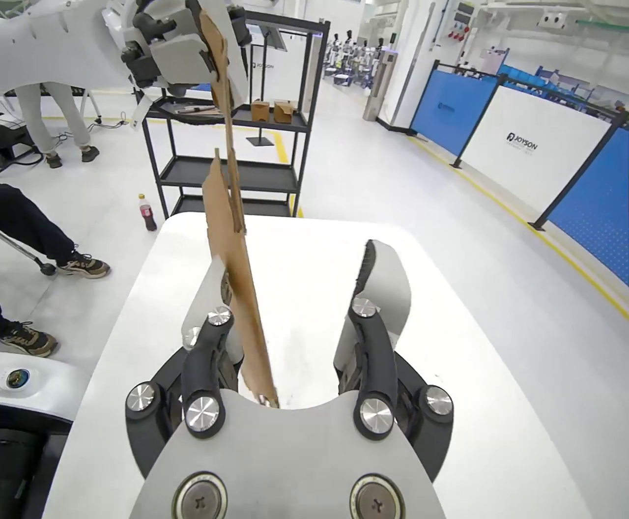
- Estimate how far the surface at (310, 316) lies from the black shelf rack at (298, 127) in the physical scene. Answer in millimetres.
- Around 1024 mm
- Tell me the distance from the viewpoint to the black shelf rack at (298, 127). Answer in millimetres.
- Around 1115 mm
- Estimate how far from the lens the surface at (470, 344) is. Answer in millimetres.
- Around 384 mm
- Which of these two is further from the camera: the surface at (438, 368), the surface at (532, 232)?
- The surface at (532, 232)
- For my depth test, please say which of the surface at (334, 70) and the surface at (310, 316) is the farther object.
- The surface at (334, 70)
